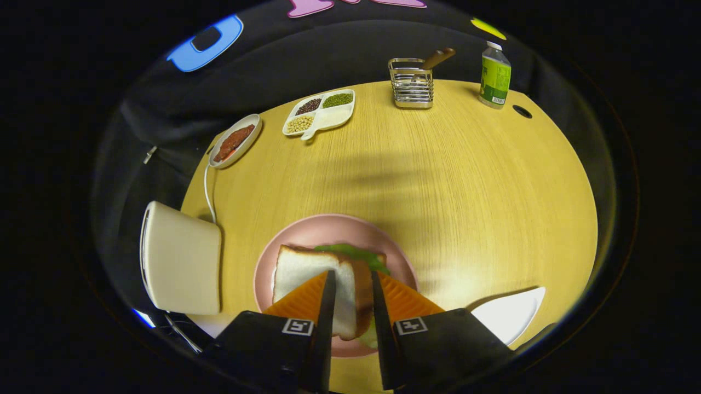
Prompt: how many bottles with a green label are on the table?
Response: just one

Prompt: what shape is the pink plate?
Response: round

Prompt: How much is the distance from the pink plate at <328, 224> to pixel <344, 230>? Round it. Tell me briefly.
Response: 2cm or so.

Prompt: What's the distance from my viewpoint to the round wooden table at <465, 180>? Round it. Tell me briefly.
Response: Maybe 20cm.

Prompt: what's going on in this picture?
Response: a gripper is reaching over a plate with bread and something green on it, on a light wooden table with a few dishes, a small metal basket and a bottle around it.

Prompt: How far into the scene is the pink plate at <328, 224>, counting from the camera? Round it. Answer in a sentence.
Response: I'd say 20cm.

